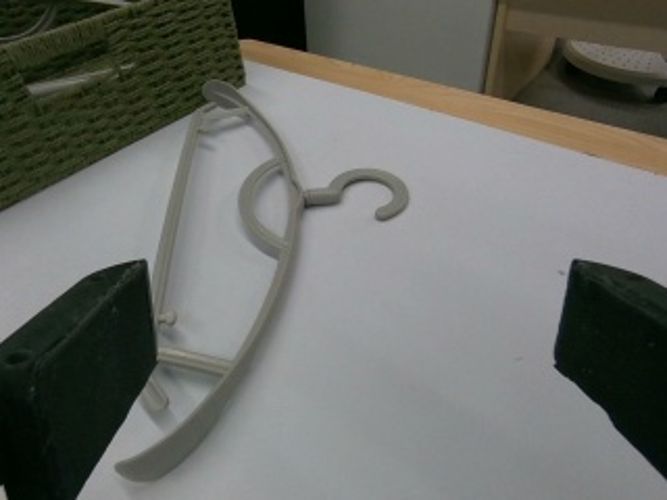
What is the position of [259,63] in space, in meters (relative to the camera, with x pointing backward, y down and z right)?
(-0.583, -0.242, -0.096)

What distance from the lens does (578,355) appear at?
0.295 feet

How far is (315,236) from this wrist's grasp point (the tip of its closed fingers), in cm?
22.8

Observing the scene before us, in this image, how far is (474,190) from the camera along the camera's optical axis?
14.40 inches

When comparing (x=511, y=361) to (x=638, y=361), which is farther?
(x=511, y=361)

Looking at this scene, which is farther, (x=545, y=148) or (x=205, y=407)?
(x=545, y=148)

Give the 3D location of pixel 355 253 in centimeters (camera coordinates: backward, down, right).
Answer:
(-32.3, 0.2, 1.5)

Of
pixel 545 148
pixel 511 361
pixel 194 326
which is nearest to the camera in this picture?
pixel 511 361

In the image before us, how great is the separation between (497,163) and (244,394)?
0.920ft

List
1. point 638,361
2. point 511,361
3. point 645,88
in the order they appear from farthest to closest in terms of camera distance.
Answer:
point 645,88, point 511,361, point 638,361

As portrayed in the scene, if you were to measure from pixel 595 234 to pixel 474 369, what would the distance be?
0.482ft

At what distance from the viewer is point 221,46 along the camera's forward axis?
49.6 centimetres

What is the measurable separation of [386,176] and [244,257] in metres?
0.138

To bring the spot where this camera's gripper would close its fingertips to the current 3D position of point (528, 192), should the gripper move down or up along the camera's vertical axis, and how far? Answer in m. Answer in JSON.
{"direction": "up", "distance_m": 0.051}

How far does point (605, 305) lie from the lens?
0.083m

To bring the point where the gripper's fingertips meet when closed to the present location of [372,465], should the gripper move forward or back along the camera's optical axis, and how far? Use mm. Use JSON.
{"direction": "forward", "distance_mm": 106}

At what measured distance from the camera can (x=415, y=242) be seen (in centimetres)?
32.8

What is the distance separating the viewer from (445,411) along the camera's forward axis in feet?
0.774

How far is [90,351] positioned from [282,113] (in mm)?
440

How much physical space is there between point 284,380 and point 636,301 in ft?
0.667

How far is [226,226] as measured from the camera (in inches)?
13.94

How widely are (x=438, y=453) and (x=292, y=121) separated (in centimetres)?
34.9

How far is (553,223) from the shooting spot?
333 mm

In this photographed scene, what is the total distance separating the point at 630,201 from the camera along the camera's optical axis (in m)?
0.344

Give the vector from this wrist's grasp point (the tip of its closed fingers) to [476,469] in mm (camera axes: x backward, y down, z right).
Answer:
(-102, 97, 63)

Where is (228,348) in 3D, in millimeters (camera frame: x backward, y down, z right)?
(-272, 60, -64)

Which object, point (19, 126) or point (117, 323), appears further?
point (19, 126)
